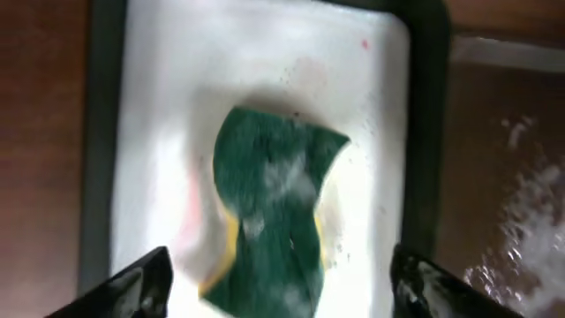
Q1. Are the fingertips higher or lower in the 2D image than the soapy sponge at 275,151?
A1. Lower.

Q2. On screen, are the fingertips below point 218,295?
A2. No.

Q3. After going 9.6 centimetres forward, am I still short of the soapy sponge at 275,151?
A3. No.

